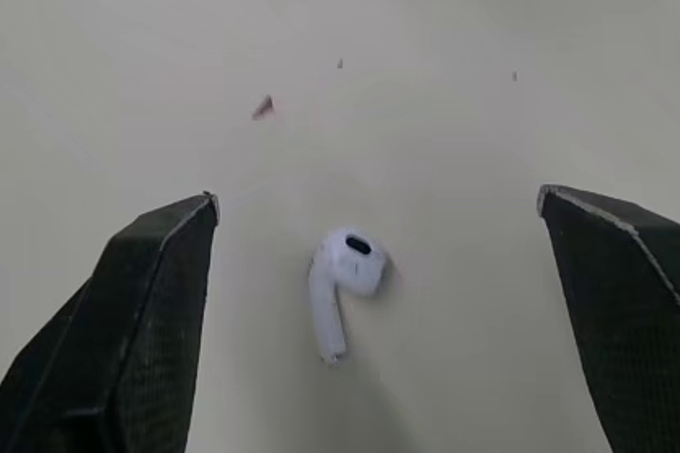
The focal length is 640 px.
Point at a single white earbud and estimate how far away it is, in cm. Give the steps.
Location: (349, 266)
Opposite edges: (314, 335), (365, 235)
Size in the image = √((365 − 314)² + (335 − 235)²) = 112 px
Physical size ≈ 2.3 cm
Depth = focal length × physical size ÷ size in the image = 640 × 2.3 ÷ 112 = 13.1 cm
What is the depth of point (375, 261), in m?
0.132
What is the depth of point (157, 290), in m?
0.071
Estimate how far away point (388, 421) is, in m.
0.128
